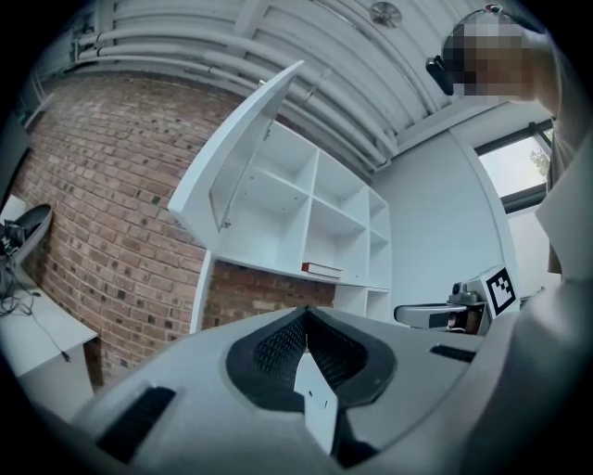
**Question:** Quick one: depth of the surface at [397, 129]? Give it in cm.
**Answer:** 114.8 centimeters

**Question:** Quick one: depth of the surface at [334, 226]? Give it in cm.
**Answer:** 80.0 centimeters

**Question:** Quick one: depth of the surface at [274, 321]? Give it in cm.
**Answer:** 8.4 centimeters

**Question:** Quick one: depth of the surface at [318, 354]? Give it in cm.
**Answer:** 8.5 centimeters

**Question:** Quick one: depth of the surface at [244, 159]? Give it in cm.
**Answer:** 29.2 centimeters

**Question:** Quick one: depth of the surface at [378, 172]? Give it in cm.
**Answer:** 149.8 centimeters

